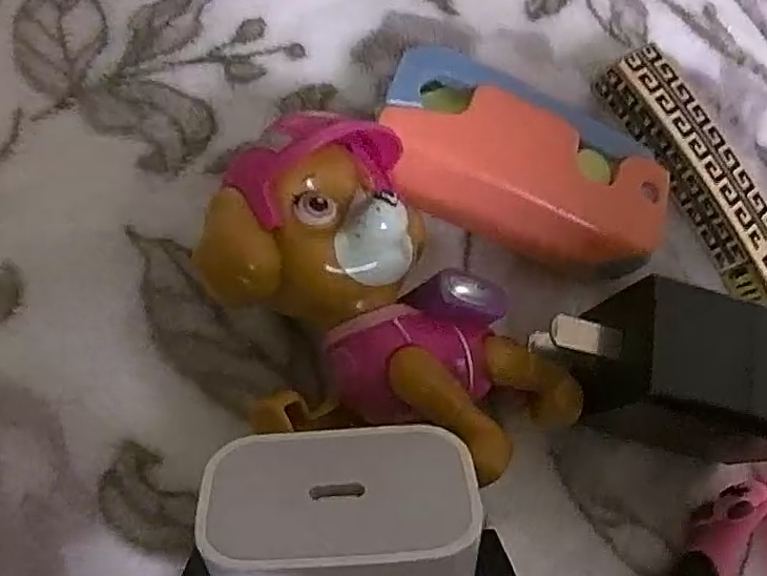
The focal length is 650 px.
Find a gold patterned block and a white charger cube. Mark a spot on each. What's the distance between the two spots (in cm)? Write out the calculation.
Gold patterned block: pixel (646, 95), depth ≈ 14.2 cm
White charger cube: pixel (336, 544), depth ≈ 8.8 cm
Offset across the image ≈ 12.5 cm
Depth offset = 14.2 - 8.8 = 5.4 cm
Total distance = sqrt(offset across the image^2 + depth offset^2) = sqrt(12.5^2 + 5.4^2) = 13.6 cm
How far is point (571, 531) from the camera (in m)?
0.139
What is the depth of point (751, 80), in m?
0.165
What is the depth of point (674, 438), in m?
0.127
